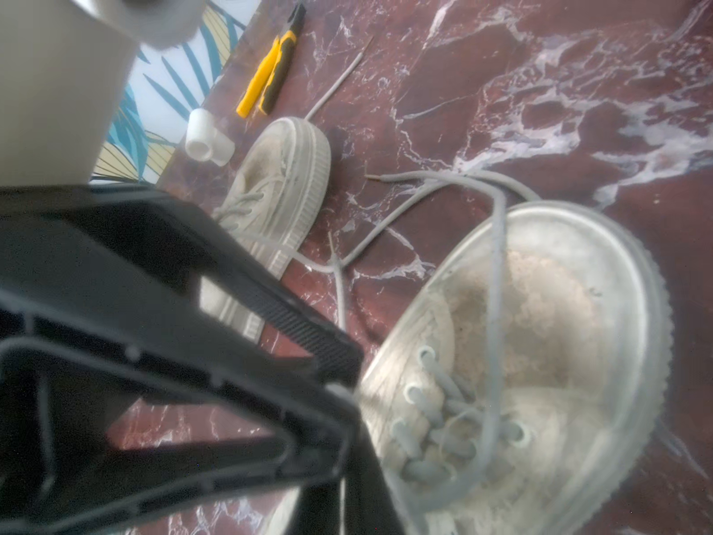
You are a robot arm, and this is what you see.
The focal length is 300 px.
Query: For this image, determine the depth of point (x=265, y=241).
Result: Approximately 24.6cm
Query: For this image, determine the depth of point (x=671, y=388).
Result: Approximately 13.2cm
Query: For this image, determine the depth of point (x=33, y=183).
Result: Approximately 7.6cm
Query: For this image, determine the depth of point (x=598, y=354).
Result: Approximately 10.9cm
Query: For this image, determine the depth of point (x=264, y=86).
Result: Approximately 42.8cm
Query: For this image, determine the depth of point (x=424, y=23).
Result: Approximately 29.0cm
